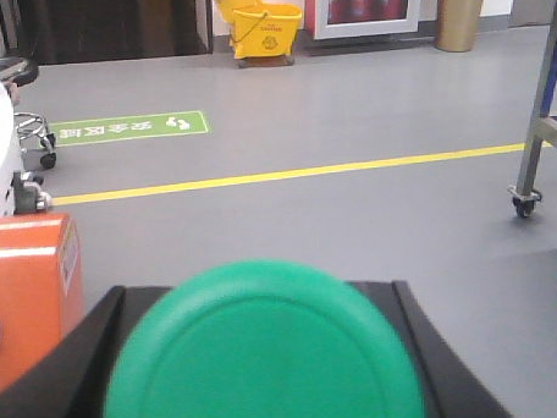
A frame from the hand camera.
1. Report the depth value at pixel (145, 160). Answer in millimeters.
Close to 2578 millimeters.
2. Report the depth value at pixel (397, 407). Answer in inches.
Maybe 3.1 inches.
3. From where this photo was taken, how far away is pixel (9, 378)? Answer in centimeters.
It's about 64.3 centimeters away.
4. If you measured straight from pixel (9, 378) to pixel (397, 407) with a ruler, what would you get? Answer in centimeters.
65.7 centimeters or so.
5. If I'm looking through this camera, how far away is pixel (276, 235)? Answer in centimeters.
Depth: 210.1 centimeters.
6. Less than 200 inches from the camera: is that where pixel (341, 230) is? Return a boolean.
true
